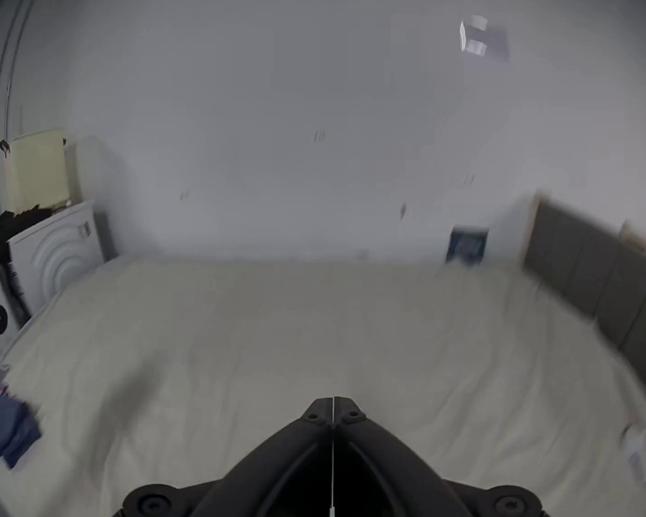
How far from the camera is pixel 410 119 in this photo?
89.7cm

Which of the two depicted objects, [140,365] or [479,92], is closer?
[140,365]

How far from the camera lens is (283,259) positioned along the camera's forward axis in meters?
1.154

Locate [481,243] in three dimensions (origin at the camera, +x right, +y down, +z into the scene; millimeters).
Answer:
(709, -86, 1024)

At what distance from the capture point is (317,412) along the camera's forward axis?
91 mm

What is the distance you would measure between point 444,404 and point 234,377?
424mm

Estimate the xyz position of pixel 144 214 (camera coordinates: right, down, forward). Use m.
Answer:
(-0.938, -0.261, 1.160)

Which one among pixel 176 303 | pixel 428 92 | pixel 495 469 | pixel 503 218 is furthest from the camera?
pixel 503 218

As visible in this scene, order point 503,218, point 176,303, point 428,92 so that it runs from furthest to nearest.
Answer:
point 503,218
point 428,92
point 176,303

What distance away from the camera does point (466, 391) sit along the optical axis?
42.0 centimetres

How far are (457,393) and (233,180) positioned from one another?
3.601 feet

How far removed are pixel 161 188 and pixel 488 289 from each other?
4.941ft

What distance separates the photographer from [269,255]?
45.71 inches

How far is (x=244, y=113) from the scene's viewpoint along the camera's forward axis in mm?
954

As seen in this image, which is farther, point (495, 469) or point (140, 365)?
point (140, 365)

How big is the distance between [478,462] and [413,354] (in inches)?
11.37

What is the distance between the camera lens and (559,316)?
605 millimetres

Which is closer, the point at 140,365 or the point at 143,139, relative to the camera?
the point at 140,365

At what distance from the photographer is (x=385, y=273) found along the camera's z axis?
956 mm

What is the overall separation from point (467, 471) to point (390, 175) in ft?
3.216

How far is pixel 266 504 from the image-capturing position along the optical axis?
0.134ft

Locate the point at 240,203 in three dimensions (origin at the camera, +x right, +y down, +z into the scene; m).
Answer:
(-0.363, -0.246, 1.093)

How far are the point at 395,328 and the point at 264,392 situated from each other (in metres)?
0.366
